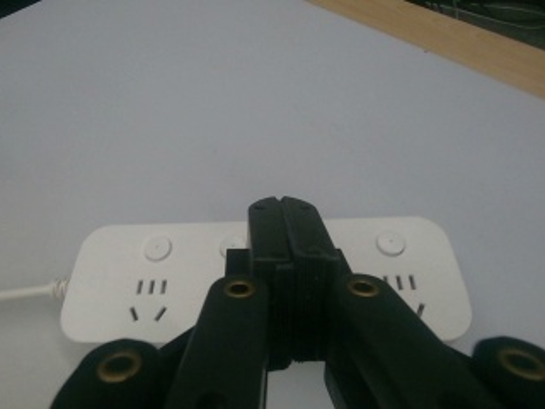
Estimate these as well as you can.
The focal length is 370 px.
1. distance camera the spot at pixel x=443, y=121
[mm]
297 mm from the camera.
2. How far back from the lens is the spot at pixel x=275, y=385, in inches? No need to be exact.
7 in or so.
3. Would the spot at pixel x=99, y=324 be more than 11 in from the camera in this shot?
no
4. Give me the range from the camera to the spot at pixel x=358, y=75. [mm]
Roughly 332 mm from the viewpoint.
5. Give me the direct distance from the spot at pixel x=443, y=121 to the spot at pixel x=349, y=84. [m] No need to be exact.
It comes to 0.08 m.
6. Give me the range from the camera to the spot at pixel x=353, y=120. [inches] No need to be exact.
Its depth is about 12 in.
